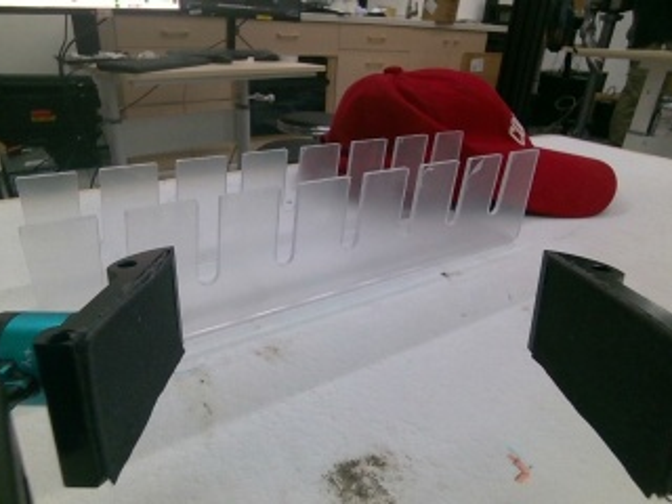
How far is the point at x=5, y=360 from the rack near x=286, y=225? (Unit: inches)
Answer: approximately 6.3in
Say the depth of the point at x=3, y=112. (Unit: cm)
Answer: approximately 225.3cm
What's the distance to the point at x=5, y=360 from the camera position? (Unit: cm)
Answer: approximately 7.1cm
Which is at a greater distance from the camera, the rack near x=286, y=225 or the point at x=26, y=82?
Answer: the point at x=26, y=82
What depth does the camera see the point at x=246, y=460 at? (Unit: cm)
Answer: approximately 15.6cm
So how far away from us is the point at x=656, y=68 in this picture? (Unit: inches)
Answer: approximately 84.9in
